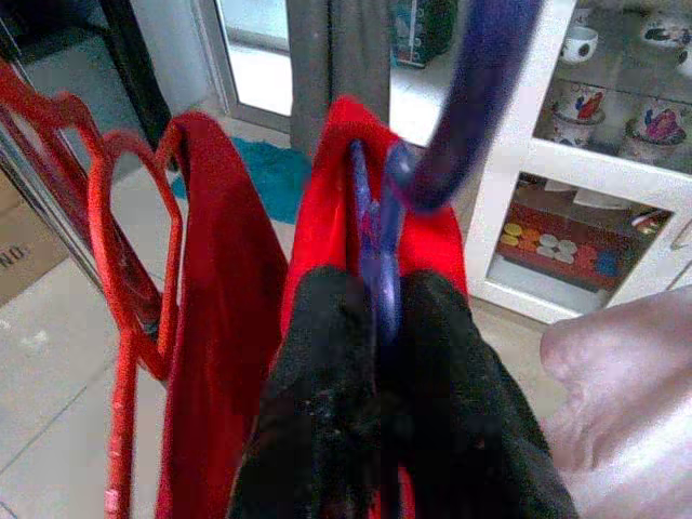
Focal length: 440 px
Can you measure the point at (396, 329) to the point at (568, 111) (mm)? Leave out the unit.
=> 866
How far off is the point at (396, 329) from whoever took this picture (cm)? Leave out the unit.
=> 8
